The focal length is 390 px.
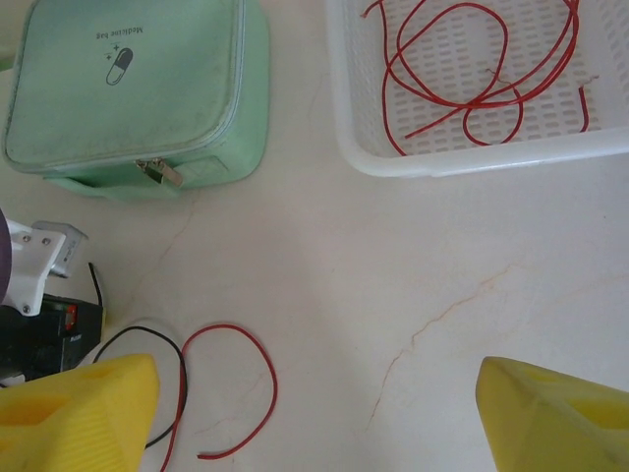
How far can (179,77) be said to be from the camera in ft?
1.143

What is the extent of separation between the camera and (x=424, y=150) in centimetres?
36.2

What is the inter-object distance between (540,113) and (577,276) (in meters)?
0.147

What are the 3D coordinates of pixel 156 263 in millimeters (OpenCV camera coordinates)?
(-165, 29, 408)

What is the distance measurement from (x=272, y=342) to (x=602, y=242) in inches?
11.52

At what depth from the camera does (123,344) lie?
1.290 feet

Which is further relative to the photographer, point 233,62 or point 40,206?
point 40,206

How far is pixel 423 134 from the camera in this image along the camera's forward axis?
1.200 feet

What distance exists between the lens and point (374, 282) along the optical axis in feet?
1.142

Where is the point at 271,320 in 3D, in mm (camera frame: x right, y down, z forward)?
(-38, 79, 362)

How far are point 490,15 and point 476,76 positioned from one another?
0.228 ft

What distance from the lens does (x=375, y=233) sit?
35.9 centimetres

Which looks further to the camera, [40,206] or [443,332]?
[40,206]

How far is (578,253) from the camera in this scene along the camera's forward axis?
31.4 cm

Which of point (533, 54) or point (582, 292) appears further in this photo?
point (533, 54)

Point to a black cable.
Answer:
(185,386)

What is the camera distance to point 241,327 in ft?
1.206

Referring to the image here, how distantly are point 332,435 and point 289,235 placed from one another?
0.596ft
